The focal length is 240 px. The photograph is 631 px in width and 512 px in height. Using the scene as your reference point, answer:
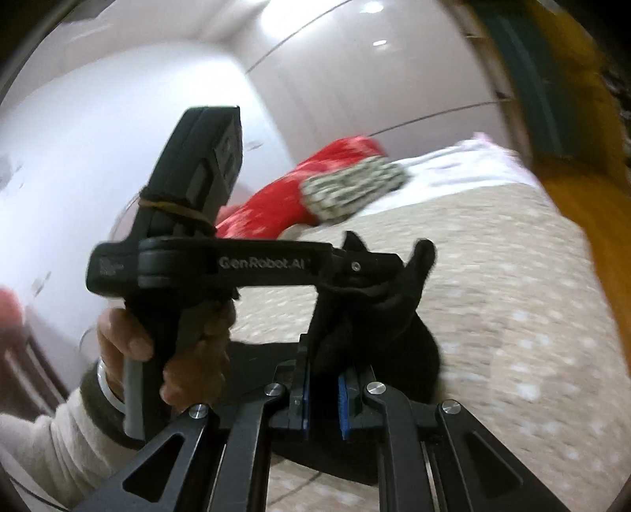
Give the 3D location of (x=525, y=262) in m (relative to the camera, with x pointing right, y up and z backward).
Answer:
(0.294, 0.024, -0.250)

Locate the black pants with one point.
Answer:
[397,331]

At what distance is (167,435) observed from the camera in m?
0.056

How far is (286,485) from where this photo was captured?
0.175 meters

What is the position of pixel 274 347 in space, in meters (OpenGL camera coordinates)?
(-0.067, -0.107, -0.367)

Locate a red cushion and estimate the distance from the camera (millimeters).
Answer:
(292, 197), 872 millimeters

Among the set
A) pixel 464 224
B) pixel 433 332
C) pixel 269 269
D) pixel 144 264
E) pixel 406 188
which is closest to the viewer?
pixel 144 264

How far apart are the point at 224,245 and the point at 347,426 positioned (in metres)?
0.076

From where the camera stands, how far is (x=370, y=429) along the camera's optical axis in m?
0.069

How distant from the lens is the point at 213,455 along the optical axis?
0.200ft

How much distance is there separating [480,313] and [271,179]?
2.363m

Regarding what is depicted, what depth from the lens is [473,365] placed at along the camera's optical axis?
0.196 metres

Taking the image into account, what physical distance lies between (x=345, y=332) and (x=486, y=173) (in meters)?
0.791

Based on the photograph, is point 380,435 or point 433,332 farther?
point 433,332

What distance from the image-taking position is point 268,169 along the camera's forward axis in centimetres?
224.8

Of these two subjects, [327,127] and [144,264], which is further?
[327,127]

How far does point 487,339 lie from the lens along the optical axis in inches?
8.20

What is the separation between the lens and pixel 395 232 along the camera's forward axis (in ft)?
1.746

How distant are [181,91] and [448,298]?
2.342 metres
